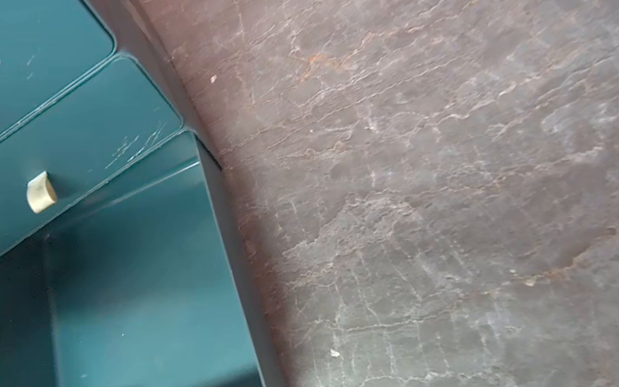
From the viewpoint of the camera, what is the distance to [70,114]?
0.644ft

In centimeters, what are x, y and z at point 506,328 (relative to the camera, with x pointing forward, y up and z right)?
(26.0, -7.8, 11.7)

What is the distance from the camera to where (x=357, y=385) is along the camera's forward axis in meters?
0.260

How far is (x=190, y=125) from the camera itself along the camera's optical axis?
261mm

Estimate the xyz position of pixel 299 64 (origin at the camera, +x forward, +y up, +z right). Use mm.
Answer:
(350, 106, -12)

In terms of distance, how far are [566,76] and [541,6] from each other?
0.059 meters

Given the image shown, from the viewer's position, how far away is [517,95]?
0.309 m

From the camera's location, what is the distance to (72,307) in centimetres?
30.0

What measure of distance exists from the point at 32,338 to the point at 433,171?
1.085 ft

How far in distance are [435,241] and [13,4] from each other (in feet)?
0.882

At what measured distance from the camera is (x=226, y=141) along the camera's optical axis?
13.27 inches

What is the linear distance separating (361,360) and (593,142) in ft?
0.662

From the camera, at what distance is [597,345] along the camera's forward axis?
25.2cm

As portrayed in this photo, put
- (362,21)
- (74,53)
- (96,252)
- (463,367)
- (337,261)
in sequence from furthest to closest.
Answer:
(362,21)
(96,252)
(337,261)
(463,367)
(74,53)

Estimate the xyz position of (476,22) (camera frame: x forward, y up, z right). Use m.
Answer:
(0.335, 0.124, 0.126)

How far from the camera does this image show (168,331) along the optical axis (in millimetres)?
284

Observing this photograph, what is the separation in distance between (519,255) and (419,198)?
0.223 feet

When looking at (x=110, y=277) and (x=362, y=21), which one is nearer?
(x=110, y=277)

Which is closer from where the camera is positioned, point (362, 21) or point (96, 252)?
point (96, 252)

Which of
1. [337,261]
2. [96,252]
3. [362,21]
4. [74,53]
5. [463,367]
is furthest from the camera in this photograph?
[362,21]

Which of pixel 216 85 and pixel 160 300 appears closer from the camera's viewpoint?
pixel 160 300

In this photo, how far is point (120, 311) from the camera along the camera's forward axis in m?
0.293
